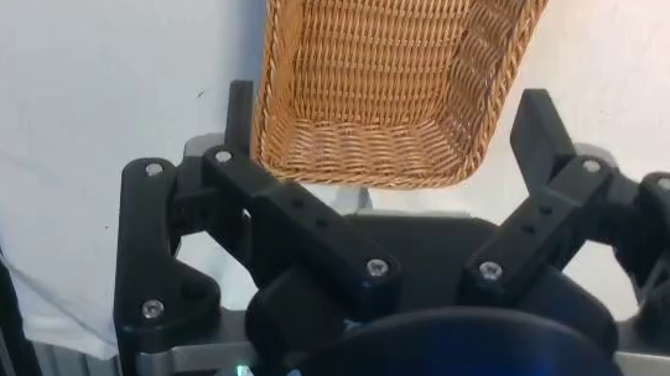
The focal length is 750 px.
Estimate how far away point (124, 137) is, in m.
0.701
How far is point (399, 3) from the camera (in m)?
0.572
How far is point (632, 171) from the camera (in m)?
0.697
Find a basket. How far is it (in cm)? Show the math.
Location: (406, 4)
Edge pixels: (265, 28), (525, 46)
Size in pixels = sqrt((525 - 265)^2 + (46 - 28)^2) = 261 px
Real size: about 18.7 cm
Depth = focal length * real size / size in pixels = 750 * 18.7 / 261 = 53.7 cm
